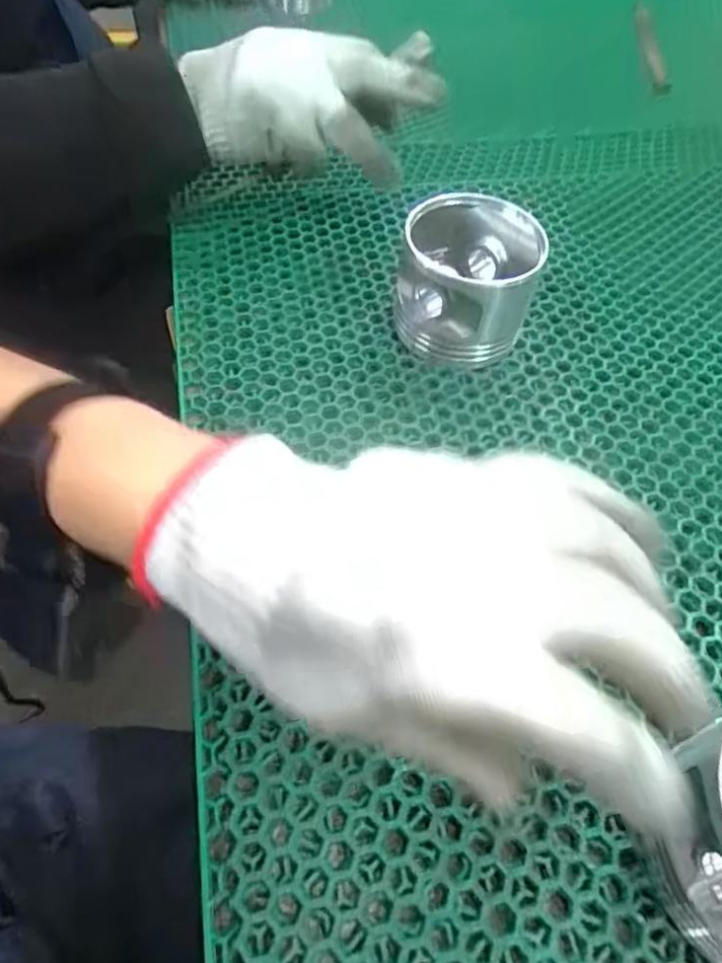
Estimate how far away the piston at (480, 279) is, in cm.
36.5
